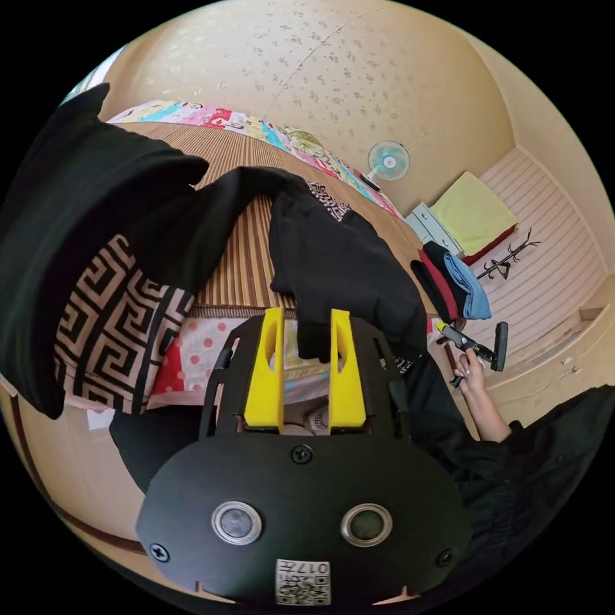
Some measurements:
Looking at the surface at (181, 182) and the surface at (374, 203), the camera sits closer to the surface at (181, 182).
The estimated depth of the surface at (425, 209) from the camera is 2164 millimetres.
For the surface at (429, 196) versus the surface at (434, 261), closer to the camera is the surface at (434, 261).
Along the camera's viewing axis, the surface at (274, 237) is 312 millimetres out.
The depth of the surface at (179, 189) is 194 millimetres.
